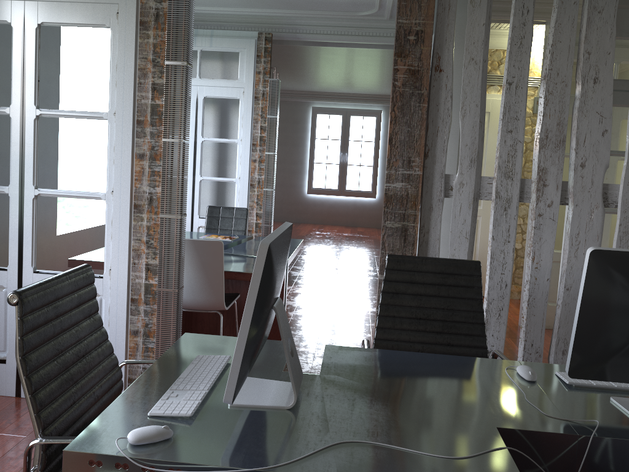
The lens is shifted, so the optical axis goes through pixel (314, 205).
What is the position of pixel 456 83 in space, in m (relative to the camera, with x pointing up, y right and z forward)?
(0.66, 0.77, 2.93)

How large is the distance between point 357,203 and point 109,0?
9.92 metres

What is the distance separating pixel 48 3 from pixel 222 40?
10.3 ft

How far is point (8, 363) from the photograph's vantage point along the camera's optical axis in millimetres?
3051

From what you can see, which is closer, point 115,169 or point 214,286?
point 115,169

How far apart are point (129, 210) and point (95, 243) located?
281 mm

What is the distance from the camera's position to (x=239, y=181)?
6.02 metres

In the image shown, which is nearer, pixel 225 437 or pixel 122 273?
pixel 225 437

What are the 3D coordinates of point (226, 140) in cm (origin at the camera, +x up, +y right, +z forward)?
(72, -97, 600)

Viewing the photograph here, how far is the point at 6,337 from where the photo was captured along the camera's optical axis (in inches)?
120

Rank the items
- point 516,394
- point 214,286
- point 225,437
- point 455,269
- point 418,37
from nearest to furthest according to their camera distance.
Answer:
1. point 225,437
2. point 516,394
3. point 455,269
4. point 418,37
5. point 214,286

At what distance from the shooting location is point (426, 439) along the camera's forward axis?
1377 mm

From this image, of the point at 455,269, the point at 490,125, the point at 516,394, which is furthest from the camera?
the point at 490,125

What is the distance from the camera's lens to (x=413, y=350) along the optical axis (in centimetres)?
235

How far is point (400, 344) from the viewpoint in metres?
2.36

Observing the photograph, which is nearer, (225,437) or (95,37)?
(225,437)

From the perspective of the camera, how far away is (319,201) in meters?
12.6

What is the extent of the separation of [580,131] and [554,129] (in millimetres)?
125

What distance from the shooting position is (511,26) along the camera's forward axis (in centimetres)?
263

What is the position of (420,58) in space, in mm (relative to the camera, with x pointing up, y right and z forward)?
(711, 513, 2633)

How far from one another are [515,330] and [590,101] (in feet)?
9.43

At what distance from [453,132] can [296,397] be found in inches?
74.8

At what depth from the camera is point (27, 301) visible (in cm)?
148
